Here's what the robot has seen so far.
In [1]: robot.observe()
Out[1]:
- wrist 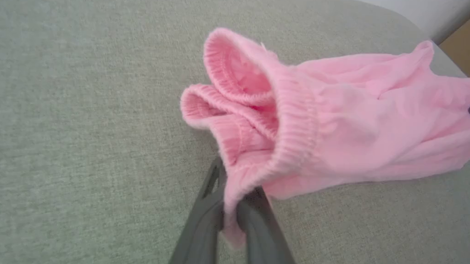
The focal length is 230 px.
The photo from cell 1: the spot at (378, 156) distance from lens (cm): 17
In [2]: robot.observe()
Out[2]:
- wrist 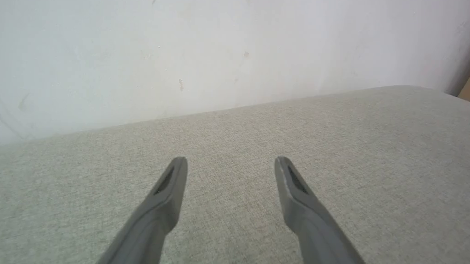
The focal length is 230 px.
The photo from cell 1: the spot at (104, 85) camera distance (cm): 15
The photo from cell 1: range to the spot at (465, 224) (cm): 20
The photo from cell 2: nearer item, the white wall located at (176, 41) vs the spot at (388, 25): white wall located at (176, 41)
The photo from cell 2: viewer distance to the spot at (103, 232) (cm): 14
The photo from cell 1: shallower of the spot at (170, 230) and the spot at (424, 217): spot at (170, 230)
